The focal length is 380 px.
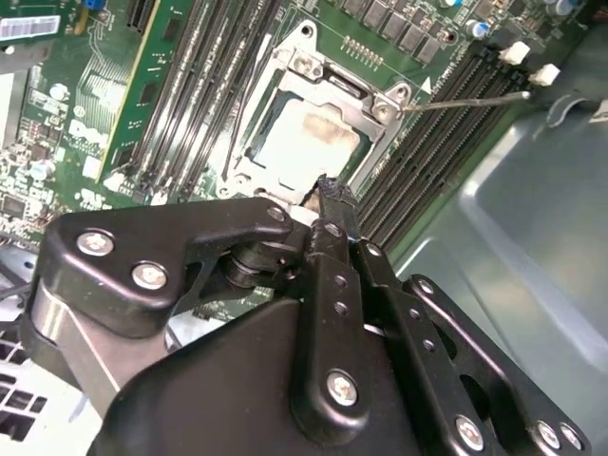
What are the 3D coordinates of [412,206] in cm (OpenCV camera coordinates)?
(6.6, -1.2, 22.5)

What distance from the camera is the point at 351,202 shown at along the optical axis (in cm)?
15.5

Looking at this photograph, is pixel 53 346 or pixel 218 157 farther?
pixel 218 157

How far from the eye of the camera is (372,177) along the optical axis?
8.41 inches

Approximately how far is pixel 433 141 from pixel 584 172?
0.071m

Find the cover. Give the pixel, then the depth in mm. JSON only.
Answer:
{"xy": [337, 90], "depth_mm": 184}

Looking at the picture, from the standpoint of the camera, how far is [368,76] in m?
0.186

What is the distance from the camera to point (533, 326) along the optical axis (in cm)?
14.8

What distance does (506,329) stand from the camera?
0.518ft

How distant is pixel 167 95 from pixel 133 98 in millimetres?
26

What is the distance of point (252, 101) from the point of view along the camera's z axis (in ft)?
0.617

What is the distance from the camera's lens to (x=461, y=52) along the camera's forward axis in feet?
0.598

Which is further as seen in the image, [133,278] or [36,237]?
[36,237]

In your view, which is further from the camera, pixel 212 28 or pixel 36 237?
pixel 36 237

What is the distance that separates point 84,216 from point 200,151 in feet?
0.434

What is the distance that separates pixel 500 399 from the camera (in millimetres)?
89

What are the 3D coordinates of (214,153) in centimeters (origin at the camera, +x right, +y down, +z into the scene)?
(-4.7, -3.9, 20.2)

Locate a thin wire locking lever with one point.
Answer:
[465, 101]

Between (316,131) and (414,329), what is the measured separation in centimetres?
12.9
